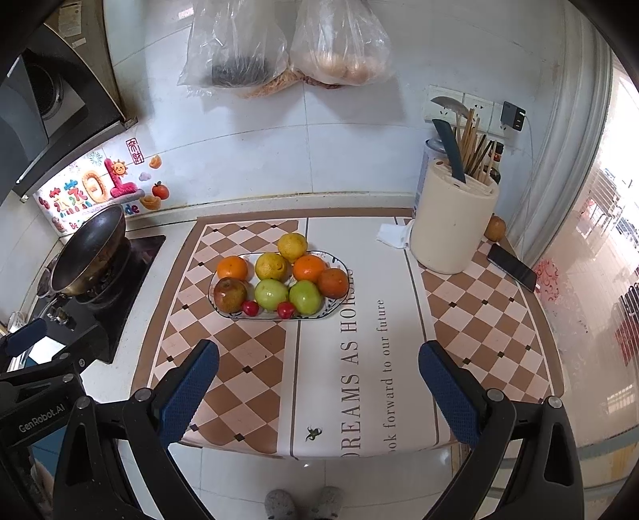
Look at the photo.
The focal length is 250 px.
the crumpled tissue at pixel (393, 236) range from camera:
55.6 centimetres
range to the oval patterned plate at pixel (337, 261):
49.3 centimetres
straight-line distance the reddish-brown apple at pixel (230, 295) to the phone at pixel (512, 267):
64.1 centimetres
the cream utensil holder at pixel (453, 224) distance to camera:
39.6 centimetres
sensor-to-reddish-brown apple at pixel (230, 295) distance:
41.4 centimetres
